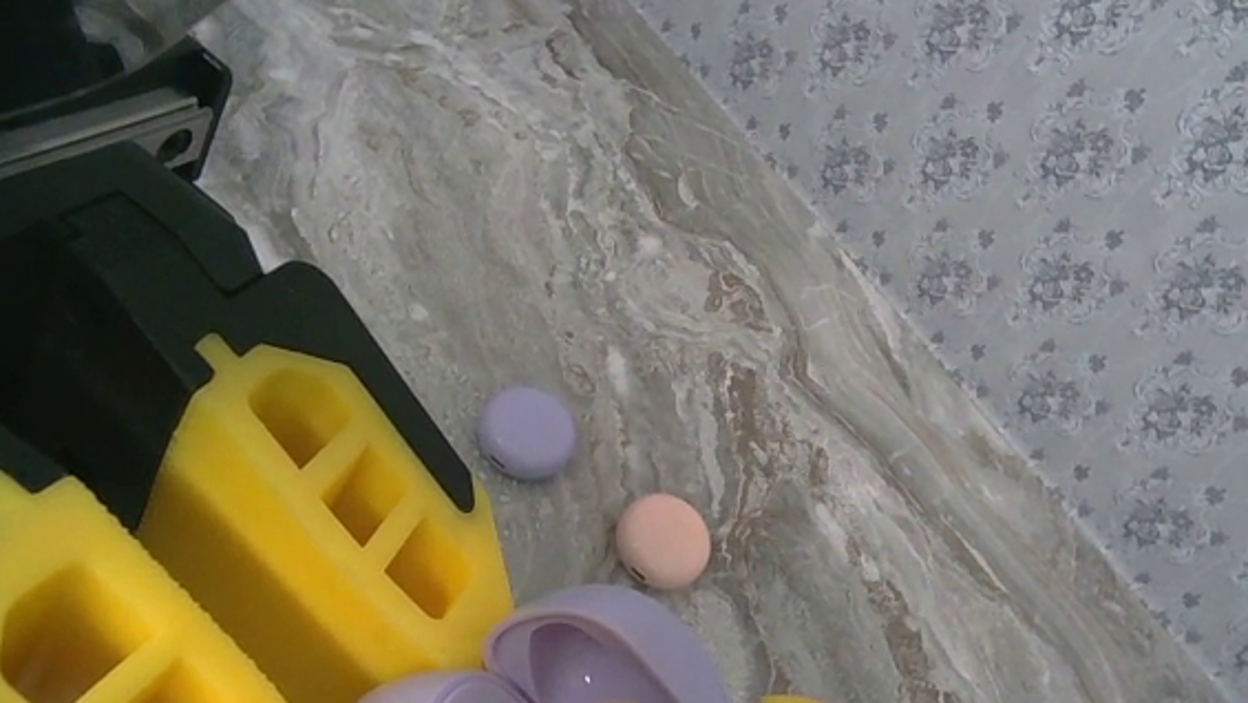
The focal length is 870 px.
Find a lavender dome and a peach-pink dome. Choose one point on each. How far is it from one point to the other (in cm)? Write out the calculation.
Lavender dome: at (526, 432), depth ≈ 42.7 cm
Peach-pink dome: at (661, 540), depth ≈ 43.1 cm
Difference in the image plane ≈ 8.6 cm
Depth difference = 43.1 - 42.7 = 0.4 cm
Straight-line distance = sqrt(difference in the image plane^2 + depth difference^2) = sqrt(8.6^2 + 0.4^2) = 8.6 cm
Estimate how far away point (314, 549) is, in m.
0.100
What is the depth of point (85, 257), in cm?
9.0
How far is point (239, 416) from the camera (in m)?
0.097
